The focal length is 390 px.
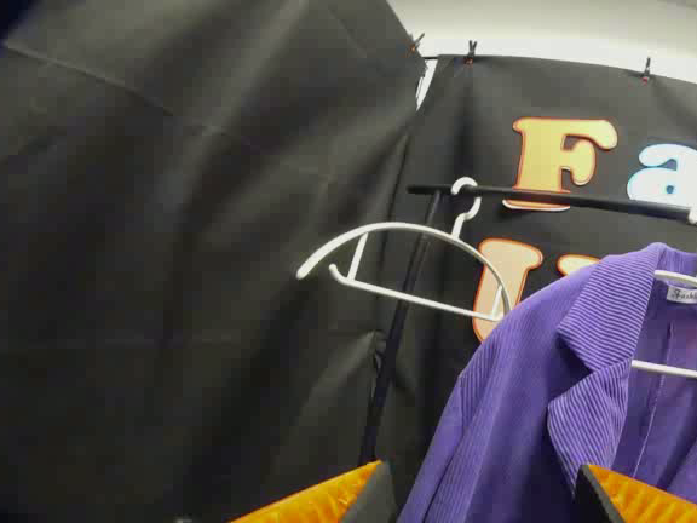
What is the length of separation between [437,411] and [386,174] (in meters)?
0.757

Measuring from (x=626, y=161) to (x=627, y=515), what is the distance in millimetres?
951

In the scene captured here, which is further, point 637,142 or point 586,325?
point 637,142

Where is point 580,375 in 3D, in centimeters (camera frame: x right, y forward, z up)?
(17.3, 24.5, -10.1)

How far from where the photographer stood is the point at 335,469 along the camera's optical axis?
92.8cm

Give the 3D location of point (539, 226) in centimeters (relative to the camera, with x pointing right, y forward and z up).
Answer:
(43.9, 82.1, 9.8)

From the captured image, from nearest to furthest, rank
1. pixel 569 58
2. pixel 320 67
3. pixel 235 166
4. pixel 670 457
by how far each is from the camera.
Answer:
1. pixel 670 457
2. pixel 235 166
3. pixel 320 67
4. pixel 569 58

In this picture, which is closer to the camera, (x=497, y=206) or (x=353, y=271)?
(x=353, y=271)

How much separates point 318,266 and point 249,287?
202 millimetres

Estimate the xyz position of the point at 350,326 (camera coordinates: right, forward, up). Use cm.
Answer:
(0.0, 99.4, -18.7)

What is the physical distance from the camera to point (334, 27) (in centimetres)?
77.7

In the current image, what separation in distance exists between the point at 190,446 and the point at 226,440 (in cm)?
9.2

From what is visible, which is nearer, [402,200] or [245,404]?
[245,404]

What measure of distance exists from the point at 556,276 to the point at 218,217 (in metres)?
0.715

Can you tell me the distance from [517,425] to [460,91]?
3.734ft

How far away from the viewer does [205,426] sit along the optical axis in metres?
0.645

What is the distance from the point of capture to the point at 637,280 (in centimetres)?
23.6

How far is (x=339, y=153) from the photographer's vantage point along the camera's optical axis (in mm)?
888

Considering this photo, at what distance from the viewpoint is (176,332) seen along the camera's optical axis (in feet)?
1.965

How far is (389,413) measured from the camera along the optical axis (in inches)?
40.97

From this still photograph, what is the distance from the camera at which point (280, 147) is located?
2.401 ft

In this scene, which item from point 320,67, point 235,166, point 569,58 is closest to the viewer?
point 235,166

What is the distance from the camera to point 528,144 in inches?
35.25
